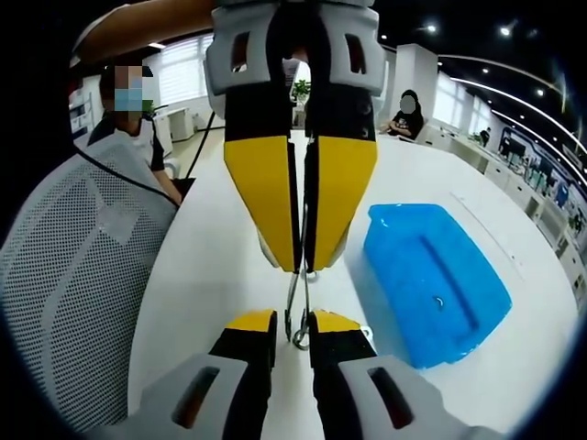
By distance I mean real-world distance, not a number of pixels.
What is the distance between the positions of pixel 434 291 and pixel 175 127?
446.2 centimetres

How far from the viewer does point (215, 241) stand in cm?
21.4

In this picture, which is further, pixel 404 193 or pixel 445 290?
pixel 404 193

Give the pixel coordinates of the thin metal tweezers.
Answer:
[305,295]

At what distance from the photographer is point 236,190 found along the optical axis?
30.6cm

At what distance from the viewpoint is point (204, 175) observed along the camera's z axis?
1.156 feet

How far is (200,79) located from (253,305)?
15.731ft

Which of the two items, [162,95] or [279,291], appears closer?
[279,291]

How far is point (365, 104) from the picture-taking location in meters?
0.057

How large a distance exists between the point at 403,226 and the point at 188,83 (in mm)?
4915

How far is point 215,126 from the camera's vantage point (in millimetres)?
3753

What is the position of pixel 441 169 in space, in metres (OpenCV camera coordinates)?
(0.493, -0.188, 0.502)

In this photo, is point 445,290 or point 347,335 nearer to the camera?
point 347,335

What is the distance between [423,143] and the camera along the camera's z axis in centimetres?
320.4

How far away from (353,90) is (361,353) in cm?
10.0

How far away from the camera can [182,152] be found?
2.794m

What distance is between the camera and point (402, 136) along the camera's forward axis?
184.4cm

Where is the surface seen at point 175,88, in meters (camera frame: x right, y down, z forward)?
(-2.748, -3.124, 2.982)
